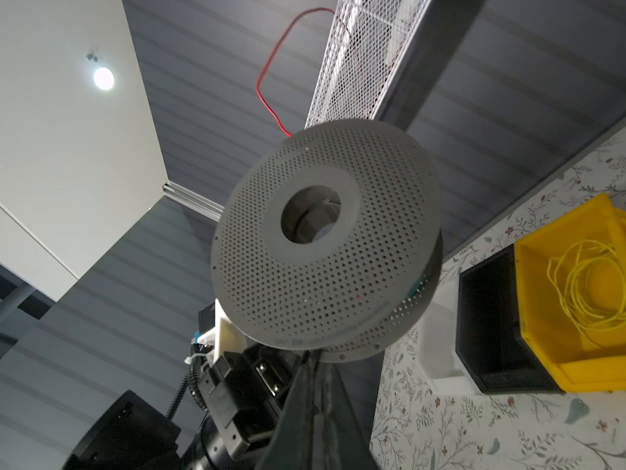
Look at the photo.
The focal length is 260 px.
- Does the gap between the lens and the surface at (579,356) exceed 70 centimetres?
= Nope
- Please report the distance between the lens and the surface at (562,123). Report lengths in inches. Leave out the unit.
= 17.5
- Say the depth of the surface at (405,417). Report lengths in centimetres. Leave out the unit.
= 60.9
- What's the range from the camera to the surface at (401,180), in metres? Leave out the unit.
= 0.190
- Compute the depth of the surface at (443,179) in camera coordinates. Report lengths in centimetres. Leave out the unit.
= 60.0
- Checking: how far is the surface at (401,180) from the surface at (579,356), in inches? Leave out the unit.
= 13.2
